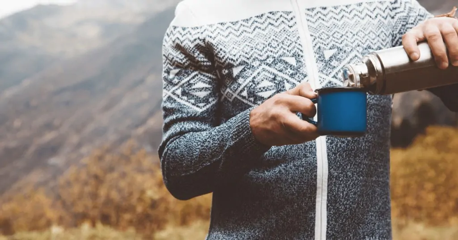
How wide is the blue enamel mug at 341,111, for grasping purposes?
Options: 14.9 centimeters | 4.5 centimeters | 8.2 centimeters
8.2 centimeters
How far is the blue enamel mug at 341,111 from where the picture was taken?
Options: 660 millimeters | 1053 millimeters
1053 millimeters
